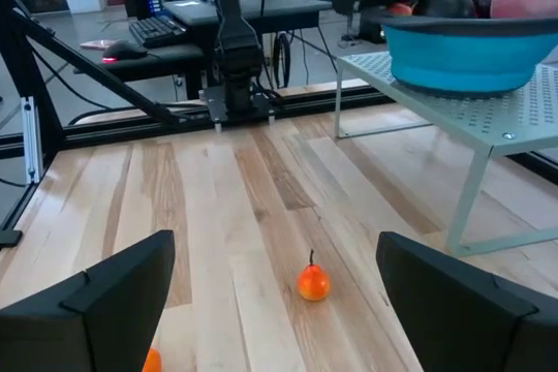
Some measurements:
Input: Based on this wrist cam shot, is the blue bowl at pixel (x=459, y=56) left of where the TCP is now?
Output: No.
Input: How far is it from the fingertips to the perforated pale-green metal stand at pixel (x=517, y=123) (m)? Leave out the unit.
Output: 0.322
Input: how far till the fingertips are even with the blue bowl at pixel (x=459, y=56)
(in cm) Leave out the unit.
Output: 25.0
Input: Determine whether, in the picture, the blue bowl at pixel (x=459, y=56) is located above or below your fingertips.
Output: Above.
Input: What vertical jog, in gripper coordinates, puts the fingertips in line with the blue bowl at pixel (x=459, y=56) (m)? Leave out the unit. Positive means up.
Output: 0.063
